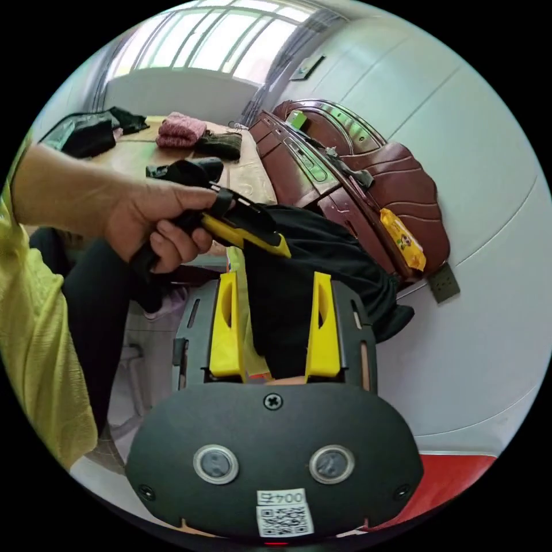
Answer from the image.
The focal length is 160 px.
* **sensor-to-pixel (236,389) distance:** 5 cm
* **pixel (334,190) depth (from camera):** 52 cm
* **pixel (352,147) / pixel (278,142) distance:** 57 cm
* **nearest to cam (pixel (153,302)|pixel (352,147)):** Pixel (352,147)
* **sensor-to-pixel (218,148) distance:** 85 cm
